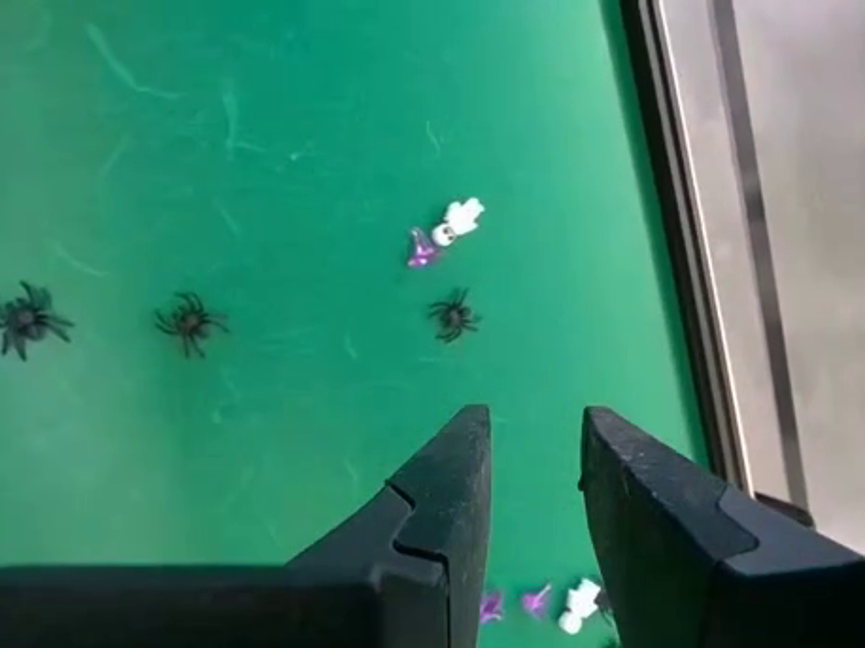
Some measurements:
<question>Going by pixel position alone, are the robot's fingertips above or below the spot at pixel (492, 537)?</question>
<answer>Above</answer>
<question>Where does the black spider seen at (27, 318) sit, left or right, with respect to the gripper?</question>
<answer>Left</answer>
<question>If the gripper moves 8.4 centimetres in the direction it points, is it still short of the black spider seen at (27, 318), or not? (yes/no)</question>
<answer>Yes</answer>
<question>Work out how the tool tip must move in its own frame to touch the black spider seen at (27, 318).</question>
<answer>Left by 22.2 centimetres, down by 3.4 centimetres, forward by 16.6 centimetres</answer>
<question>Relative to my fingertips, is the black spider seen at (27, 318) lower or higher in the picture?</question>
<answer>Higher</answer>
